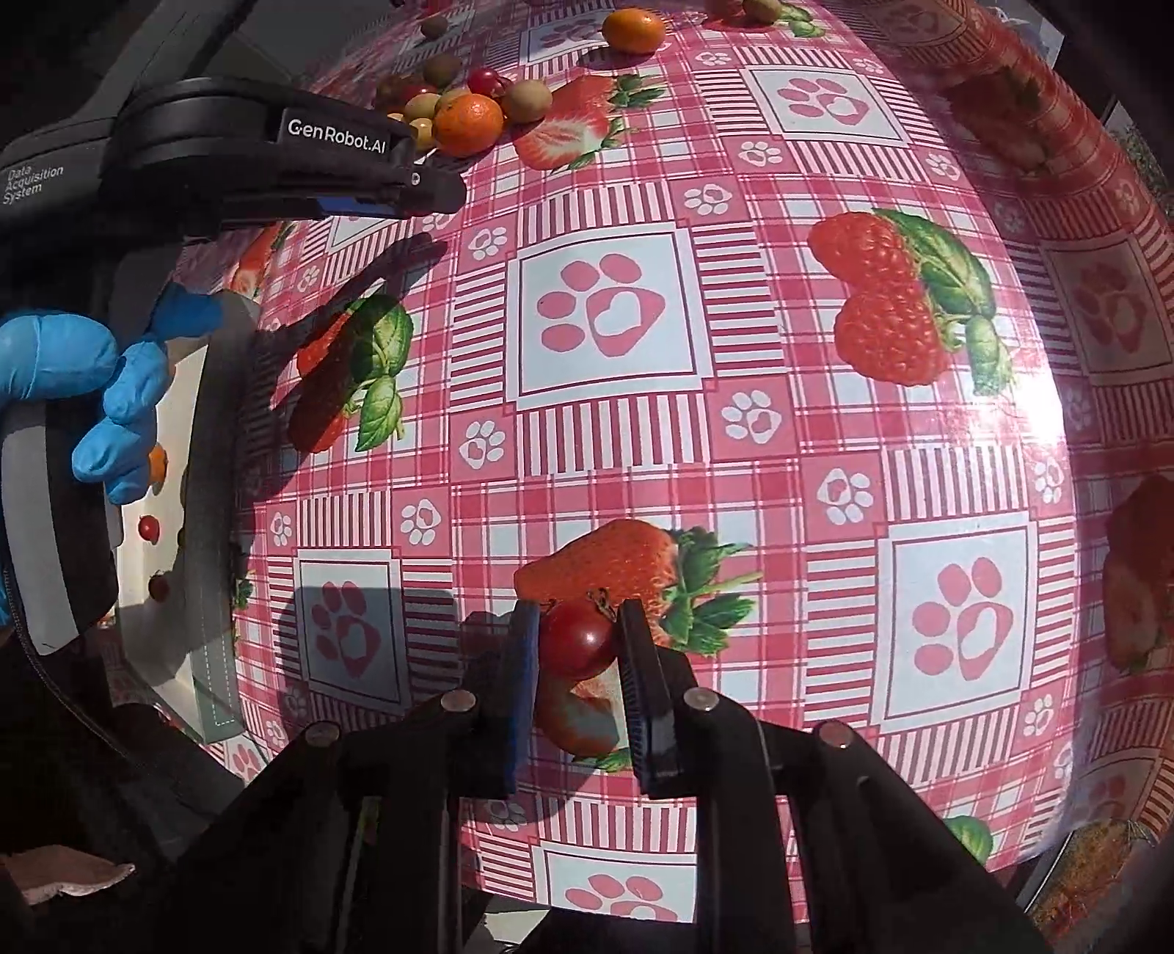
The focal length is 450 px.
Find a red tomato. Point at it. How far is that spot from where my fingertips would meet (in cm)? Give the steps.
Where the fingertips would meet: at (579, 625), depth ≈ 12.9 cm
Red tomato: at (577, 643), depth ≈ 11.6 cm
Forward = object depth − fingertip depth = 11.6 − 12.9 = -1.3 cm
Right of the fingertips ≈ -0.1 cm
Down from the fingertips ≈ 0.2 cm
Total distance = √(forward² + right² + down²) = √((-1.3)² + (-0.1)² + 0.2²) = 1.3 cm
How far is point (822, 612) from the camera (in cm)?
12.2
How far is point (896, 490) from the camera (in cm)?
11.7
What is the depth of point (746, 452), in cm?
13.3
